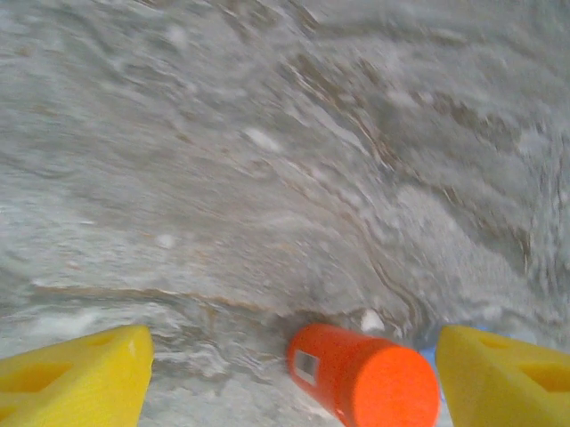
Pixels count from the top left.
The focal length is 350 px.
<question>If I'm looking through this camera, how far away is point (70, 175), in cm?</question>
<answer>The camera is 24.6 cm from point (70, 175).</answer>
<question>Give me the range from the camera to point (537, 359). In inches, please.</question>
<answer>It's about 2.7 in away.</answer>
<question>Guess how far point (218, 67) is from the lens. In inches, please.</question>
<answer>Looks like 11.7 in.</answer>
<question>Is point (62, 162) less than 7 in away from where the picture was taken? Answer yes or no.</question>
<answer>No</answer>
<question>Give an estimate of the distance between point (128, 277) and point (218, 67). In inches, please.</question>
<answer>Looks like 7.3 in.</answer>
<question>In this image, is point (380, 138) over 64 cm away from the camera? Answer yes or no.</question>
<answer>No</answer>
